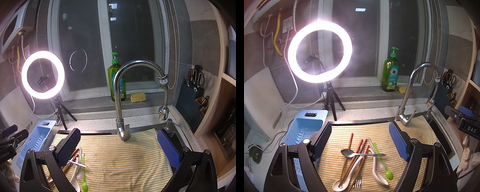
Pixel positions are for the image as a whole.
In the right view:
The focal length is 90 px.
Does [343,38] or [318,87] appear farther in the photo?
[318,87]

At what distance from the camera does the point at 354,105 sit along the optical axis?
54.7 cm

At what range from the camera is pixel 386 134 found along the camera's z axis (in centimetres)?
36.6

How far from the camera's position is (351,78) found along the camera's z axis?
596 mm

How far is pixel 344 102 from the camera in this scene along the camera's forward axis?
53.9 centimetres

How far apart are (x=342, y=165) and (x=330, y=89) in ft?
1.11

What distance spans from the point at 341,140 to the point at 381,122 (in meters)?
0.24

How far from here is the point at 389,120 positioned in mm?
482

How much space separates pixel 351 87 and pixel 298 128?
1.369ft

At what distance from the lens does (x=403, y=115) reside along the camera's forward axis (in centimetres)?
41.8

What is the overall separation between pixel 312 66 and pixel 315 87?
0.405ft

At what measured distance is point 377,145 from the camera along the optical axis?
32.8cm

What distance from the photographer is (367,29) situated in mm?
432

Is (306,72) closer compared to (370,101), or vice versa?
(306,72)

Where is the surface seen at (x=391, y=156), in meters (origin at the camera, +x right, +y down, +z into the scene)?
(0.120, 0.222, 0.280)

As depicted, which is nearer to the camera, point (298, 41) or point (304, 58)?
point (298, 41)

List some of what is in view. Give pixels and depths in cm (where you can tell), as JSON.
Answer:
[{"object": "green soap bottle", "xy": [390, 74], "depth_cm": 49.5}, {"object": "metal spoon", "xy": [350, 153], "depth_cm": 28.9}, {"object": "lit ring light", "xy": [320, 51]}, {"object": "yellow striped cloth", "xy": [377, 131], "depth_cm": 38.7}, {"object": "green plastic spoon", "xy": [389, 175]}, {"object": "light-blue slotted basket", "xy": [303, 130], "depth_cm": 39.1}]

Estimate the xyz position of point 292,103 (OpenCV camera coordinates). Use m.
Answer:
(-0.470, 0.037, 0.507)
